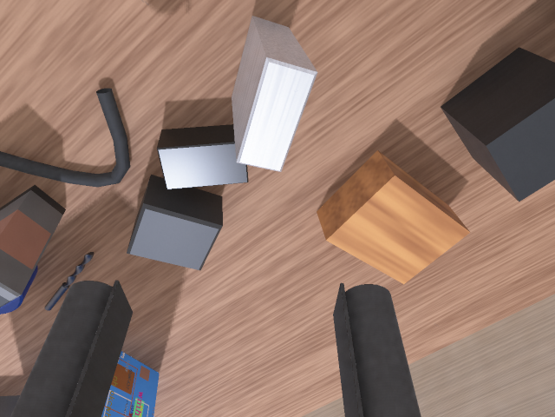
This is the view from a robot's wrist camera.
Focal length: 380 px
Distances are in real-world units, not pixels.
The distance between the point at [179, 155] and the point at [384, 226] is 98 mm.
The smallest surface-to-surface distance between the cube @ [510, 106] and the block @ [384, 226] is 25 mm.
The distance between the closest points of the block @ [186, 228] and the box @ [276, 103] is 47 mm.
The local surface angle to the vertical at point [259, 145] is 90 degrees.
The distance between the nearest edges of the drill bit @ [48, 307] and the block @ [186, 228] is 31 mm.
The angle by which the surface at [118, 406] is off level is 90 degrees.
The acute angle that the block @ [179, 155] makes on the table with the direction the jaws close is 2 degrees.
